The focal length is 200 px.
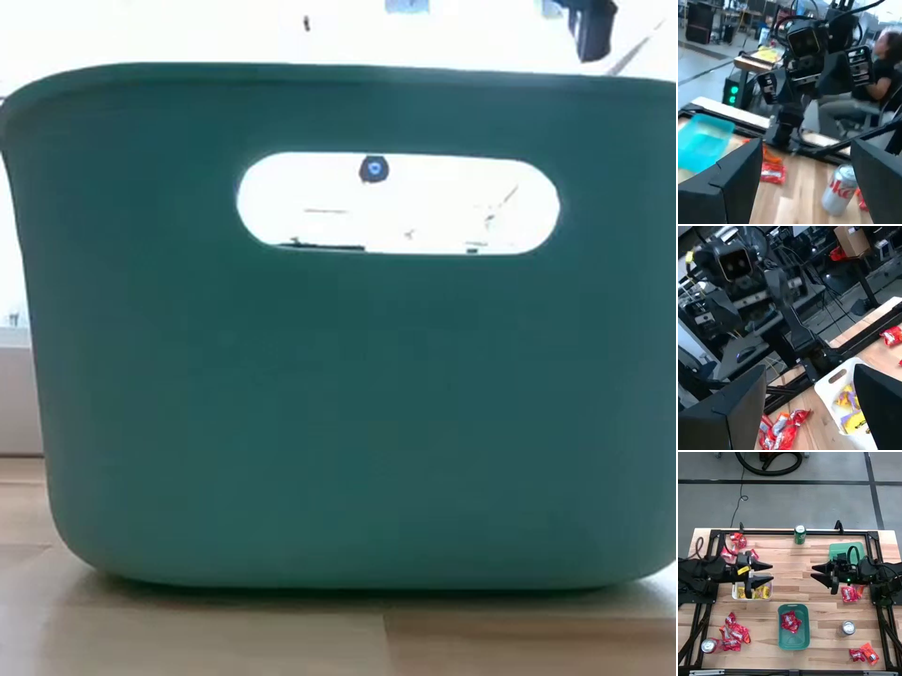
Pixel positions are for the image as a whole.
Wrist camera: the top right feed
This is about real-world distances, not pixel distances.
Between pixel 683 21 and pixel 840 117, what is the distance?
5.33 m

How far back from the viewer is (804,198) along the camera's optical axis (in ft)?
1.78

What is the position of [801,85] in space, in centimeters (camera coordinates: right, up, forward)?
(1.9, 4.3, 33.0)

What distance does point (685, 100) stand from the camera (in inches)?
105.37

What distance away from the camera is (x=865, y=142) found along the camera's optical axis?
0.322 feet

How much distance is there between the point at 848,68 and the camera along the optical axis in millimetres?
285

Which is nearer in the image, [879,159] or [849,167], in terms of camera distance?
[879,159]

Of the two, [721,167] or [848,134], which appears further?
[848,134]

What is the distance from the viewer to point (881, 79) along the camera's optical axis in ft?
6.21

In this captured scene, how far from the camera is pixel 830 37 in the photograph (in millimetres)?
354

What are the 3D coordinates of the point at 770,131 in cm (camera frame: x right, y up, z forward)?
(-7.0, -7.1, 75.1)

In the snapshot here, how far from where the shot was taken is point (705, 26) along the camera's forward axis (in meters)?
5.20

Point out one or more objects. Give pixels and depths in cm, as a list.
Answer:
- person (883, 62): 193.0 cm

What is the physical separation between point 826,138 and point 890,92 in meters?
1.37

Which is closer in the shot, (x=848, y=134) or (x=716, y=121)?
(x=716, y=121)

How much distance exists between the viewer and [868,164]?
8.6 centimetres

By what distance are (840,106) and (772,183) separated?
1.50 m

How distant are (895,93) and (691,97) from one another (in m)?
2.52
